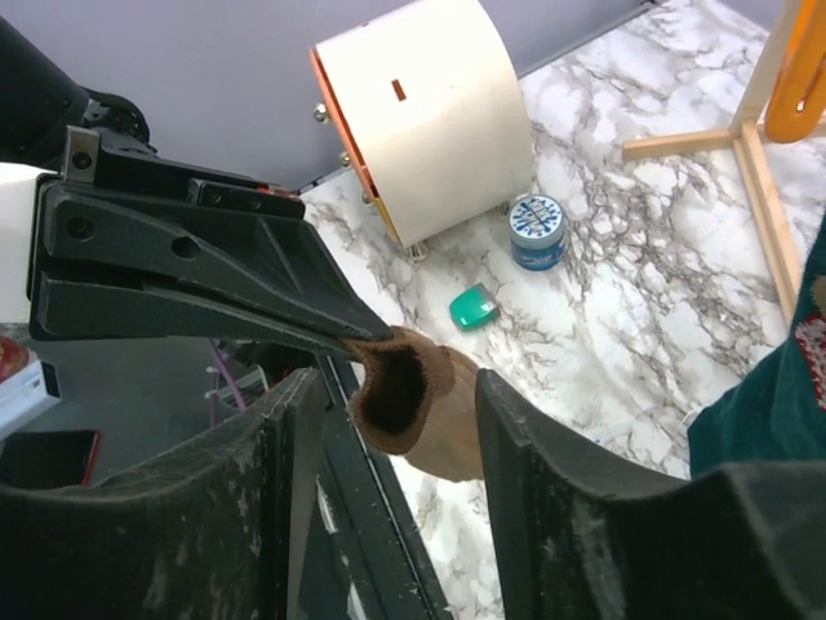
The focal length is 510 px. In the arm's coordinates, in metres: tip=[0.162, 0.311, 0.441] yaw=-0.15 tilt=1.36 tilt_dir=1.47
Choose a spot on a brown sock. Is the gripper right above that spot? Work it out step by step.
Brown sock: at (411, 410)
Spot straight below the gripper: (418, 407)
Gap right in the picture: about -0.003 m
Gap up in the picture: about 0.000 m
Picture right, in the arm's axes = (cos(yaw), sin(yaw)) = (cos(-0.15), sin(-0.15)) = (0.989, -0.149)
Picture up, in the arm's axes = (-sin(yaw), cos(yaw)) = (0.149, 0.989)
Move = gap right * picture right + gap up * picture up = -0.003 * (0.989, -0.149) + 0.000 * (0.149, 0.989) = (-0.003, 0.000) m
New position = tip + move = (0.162, 0.311) + (-0.003, 0.000) = (0.159, 0.311) m
Distance to move = sqrt((-0.003)^2 + 0.000^2) = 0.003 m
Lined up (within 0.02 m)? 0.003 < 0.02, so yes
